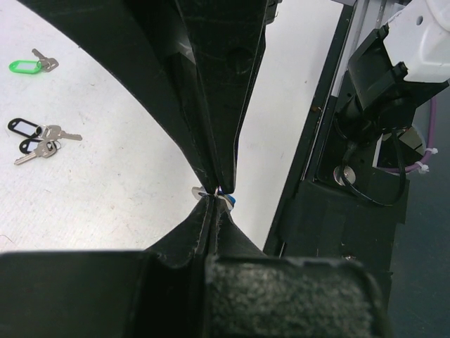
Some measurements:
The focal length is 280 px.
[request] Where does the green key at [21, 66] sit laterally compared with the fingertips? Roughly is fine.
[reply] Left: 30 centimetres.
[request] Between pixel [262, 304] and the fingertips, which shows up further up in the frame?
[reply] The fingertips.
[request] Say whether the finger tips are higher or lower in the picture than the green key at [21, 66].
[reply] Lower.
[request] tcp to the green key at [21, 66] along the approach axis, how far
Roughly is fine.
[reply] 30 centimetres.
